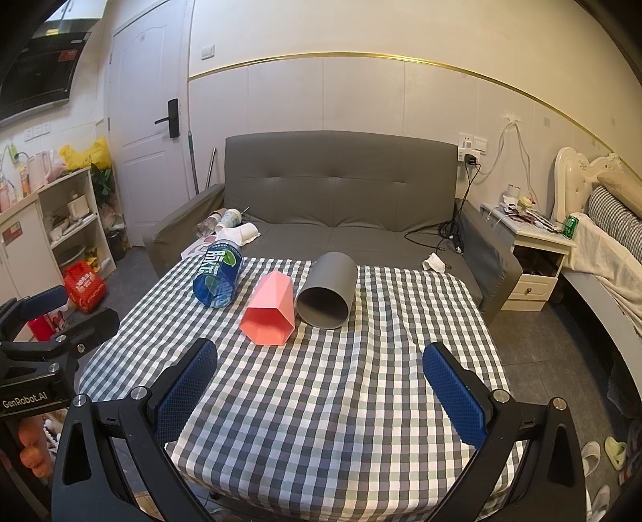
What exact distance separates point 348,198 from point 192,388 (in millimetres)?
1105

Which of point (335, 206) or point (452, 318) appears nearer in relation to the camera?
point (452, 318)

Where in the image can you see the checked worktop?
[321, 401]

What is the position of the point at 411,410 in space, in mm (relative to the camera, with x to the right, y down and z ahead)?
(95, 148, 219)

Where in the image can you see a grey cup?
[328, 292]

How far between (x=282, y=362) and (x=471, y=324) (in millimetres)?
282

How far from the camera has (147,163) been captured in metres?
1.28

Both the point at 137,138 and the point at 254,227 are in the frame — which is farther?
the point at 137,138

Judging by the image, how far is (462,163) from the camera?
100.3 cm

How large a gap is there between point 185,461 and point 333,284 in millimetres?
267

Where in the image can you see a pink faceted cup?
(269, 311)

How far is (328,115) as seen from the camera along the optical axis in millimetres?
1036

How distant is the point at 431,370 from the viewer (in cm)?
9.5

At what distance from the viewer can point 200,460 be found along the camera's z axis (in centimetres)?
16.2

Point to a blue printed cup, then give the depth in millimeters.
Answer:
[218,276], 330 millimeters

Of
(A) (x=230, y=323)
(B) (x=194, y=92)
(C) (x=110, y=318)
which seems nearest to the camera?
(C) (x=110, y=318)

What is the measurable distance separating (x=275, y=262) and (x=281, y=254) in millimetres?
464

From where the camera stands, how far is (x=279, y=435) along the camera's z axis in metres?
0.20

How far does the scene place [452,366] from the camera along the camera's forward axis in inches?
3.19

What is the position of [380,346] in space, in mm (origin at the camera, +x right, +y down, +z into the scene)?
(76, 98, 301)

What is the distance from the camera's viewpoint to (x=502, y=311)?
1044mm
